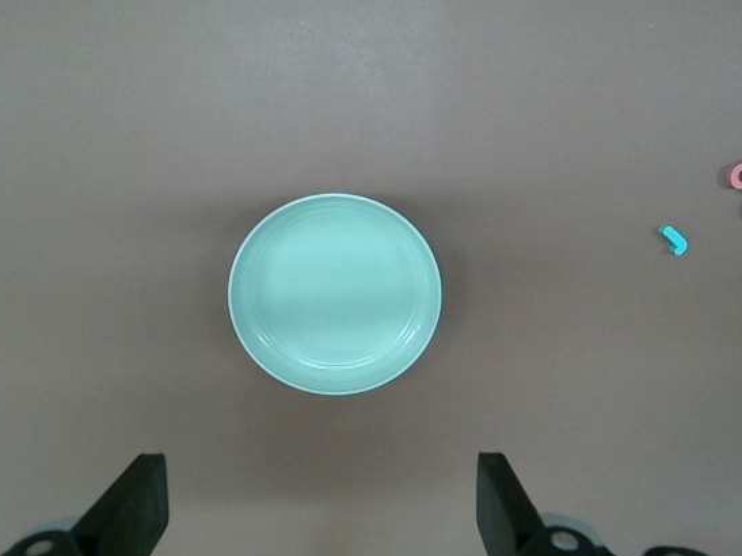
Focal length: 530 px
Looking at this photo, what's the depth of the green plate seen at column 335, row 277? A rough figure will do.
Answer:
roughly 20 in
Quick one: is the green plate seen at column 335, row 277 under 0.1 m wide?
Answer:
no
